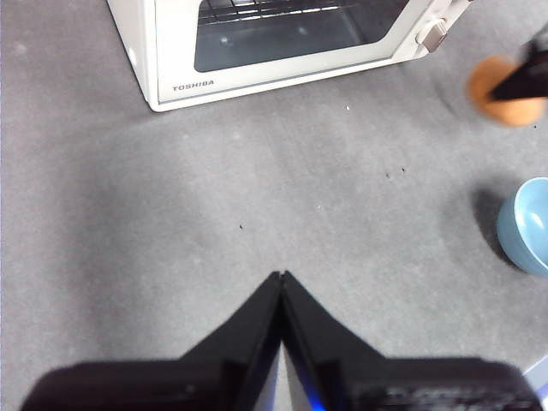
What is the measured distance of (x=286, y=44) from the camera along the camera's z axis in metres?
0.464

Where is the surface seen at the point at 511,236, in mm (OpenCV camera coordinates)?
(256, 34, 433)

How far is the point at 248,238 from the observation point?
0.392 m

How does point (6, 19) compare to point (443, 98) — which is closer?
point (6, 19)

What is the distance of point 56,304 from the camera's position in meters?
0.328

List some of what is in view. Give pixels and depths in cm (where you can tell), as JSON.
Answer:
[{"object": "bowl", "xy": [527, 227]}, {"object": "potato", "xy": [485, 82], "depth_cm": 43.2}]

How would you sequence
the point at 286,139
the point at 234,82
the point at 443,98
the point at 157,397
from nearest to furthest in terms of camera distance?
the point at 157,397 < the point at 234,82 < the point at 286,139 < the point at 443,98

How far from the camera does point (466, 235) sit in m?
0.465

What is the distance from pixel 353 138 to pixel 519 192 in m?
0.194

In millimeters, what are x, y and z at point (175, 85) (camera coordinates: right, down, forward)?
(-98, -113, 364)

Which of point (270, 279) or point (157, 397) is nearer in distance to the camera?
point (157, 397)

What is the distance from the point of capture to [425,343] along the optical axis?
40.1 centimetres

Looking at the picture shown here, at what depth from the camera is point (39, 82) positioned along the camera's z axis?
0.395 meters

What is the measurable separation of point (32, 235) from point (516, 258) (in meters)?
0.494

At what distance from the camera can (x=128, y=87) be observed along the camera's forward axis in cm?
41.9

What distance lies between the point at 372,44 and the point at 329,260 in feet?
0.841

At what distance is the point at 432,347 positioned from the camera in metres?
0.401
